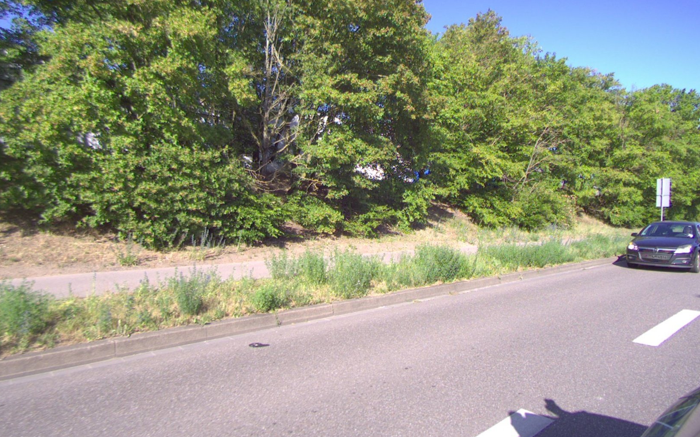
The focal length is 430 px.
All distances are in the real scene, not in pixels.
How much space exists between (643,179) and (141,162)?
115 feet

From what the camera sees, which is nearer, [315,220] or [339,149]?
[339,149]

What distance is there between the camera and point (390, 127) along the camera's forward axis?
55.6ft

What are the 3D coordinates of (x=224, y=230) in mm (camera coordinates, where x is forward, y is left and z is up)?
(10513, 3148, -279)

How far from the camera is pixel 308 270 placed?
726cm

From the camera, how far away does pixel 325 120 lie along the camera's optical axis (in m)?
13.4

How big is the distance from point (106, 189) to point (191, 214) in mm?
1839

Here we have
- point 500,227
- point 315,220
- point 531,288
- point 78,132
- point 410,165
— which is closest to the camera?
point 78,132

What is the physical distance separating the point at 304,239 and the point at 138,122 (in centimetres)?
531

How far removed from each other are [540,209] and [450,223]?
20.9 ft

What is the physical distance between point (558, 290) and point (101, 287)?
8.45m

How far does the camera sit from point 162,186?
8925 millimetres

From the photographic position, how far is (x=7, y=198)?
26.5 feet

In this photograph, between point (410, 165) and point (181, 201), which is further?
point (410, 165)

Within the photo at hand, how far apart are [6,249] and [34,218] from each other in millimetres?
1478

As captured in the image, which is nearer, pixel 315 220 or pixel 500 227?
pixel 315 220

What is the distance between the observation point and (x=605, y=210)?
3429 centimetres

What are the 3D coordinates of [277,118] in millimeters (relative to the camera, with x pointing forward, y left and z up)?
(12300, 2120, 2815)

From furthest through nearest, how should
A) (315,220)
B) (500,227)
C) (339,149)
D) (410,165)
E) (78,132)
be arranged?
(500,227) → (410,165) → (315,220) → (339,149) → (78,132)

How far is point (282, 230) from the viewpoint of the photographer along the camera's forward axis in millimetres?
11336

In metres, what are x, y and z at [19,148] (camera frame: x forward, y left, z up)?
(7.37, 5.97, 1.22)

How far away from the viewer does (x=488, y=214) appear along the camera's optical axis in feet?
64.8

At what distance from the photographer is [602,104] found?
103 feet
